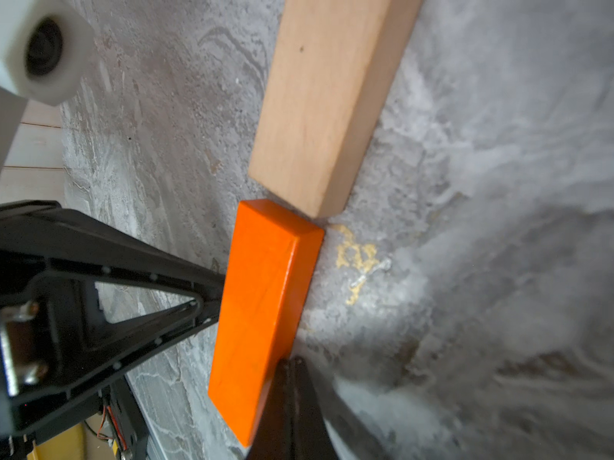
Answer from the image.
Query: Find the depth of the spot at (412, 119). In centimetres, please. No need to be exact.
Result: Estimated at 6 cm.
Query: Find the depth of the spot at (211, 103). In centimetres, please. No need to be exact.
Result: Estimated at 11 cm.
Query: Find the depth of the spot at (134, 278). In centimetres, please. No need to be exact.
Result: Estimated at 10 cm.
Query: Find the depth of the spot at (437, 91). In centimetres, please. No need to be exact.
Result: Estimated at 6 cm.
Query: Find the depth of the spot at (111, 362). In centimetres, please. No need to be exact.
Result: Estimated at 9 cm.
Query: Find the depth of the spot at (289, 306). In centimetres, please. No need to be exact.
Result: Estimated at 8 cm.
